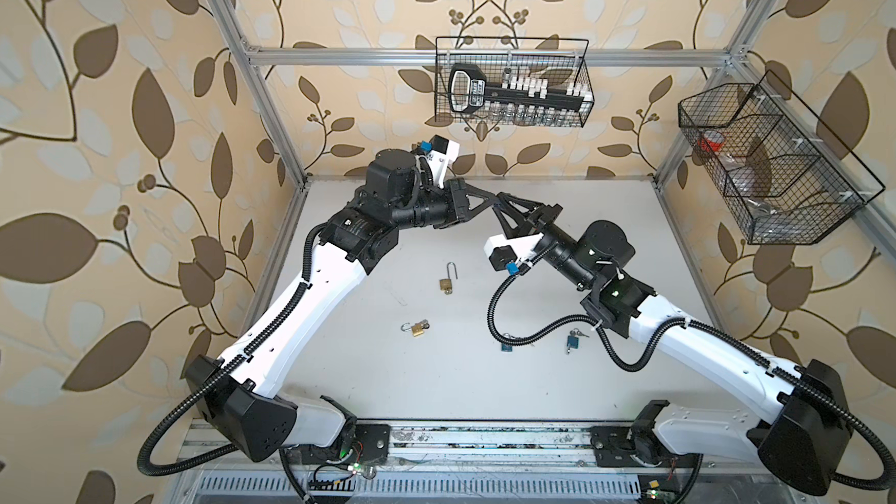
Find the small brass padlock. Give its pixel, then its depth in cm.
(417, 328), 90.6 cm
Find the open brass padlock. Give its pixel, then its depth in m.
(445, 285), 0.984 m
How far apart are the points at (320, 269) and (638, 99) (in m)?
0.962
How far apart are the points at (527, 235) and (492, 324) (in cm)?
14.7
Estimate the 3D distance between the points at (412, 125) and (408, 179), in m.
0.637
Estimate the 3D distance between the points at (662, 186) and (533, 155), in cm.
45.3
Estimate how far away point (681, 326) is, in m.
0.499
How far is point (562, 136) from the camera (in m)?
1.142
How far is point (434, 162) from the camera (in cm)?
61.5
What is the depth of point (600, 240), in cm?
52.4
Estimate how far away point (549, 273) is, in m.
0.617
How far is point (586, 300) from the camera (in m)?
0.571
